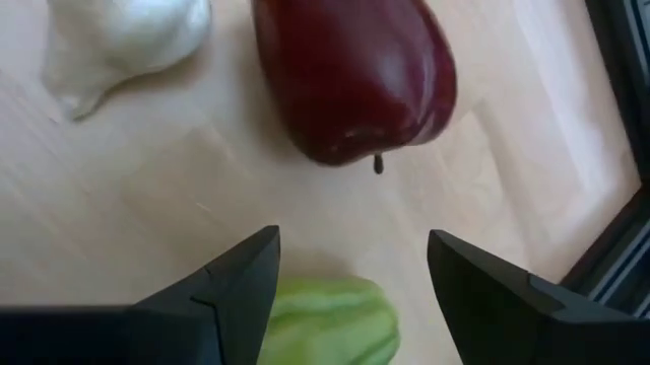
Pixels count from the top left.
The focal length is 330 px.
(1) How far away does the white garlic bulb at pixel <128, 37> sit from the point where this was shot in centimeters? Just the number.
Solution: 9.7
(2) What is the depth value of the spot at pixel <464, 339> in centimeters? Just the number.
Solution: 8.4
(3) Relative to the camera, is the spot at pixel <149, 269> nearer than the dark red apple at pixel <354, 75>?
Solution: No
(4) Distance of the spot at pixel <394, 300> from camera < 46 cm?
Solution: Yes
